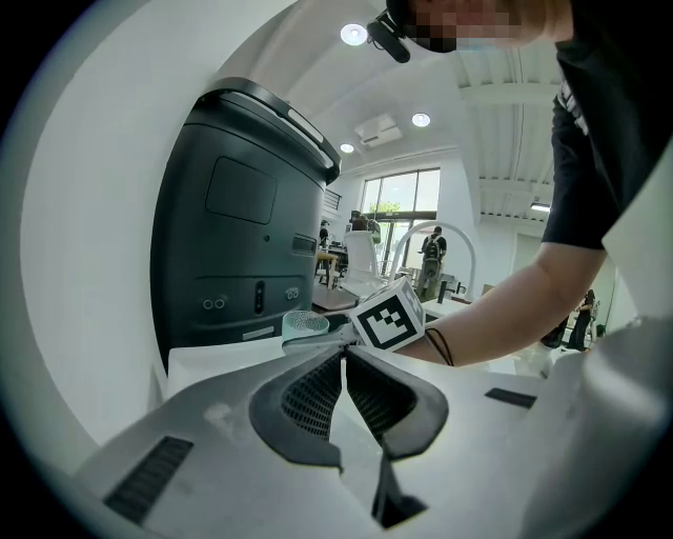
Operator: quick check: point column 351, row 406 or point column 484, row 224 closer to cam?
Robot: point column 351, row 406
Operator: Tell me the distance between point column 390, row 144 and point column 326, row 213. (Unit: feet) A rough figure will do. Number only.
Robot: 12
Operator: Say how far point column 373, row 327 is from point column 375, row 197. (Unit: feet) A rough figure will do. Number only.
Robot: 22
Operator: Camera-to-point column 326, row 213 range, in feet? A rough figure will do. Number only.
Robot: 21
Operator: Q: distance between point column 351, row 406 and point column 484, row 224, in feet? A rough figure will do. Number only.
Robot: 17
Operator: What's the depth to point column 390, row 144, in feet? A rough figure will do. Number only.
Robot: 15
